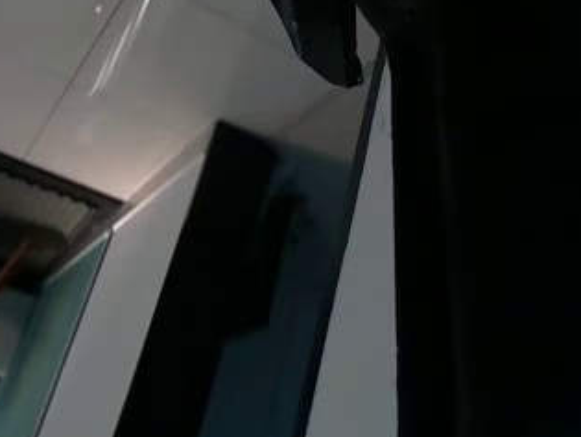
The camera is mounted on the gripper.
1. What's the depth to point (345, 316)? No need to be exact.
approx. 78 centimetres
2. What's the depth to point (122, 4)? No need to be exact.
approx. 126 centimetres
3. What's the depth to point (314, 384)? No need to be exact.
approx. 79 centimetres
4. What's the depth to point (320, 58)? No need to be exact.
approx. 9 centimetres
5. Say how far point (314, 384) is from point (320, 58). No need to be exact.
approx. 73 centimetres
